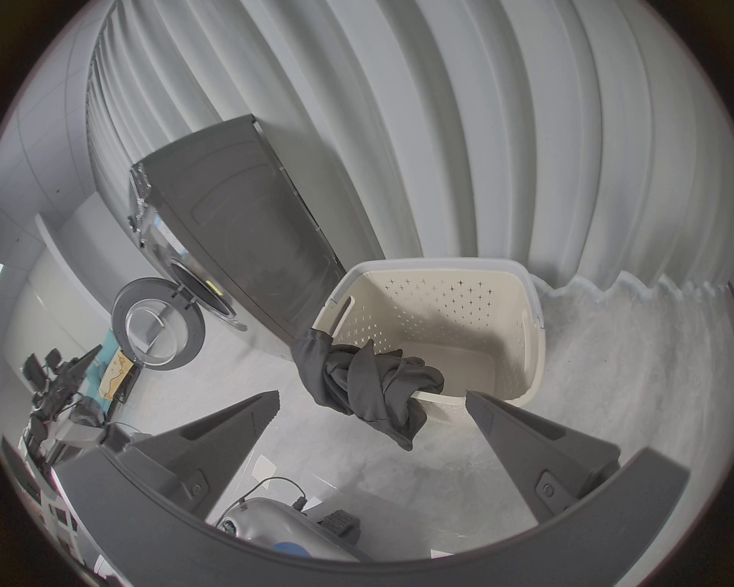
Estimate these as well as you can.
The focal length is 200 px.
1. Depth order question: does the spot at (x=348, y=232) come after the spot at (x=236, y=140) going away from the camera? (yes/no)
Yes
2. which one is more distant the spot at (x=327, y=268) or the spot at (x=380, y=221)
spot at (x=327, y=268)
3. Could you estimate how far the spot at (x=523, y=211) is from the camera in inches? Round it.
17
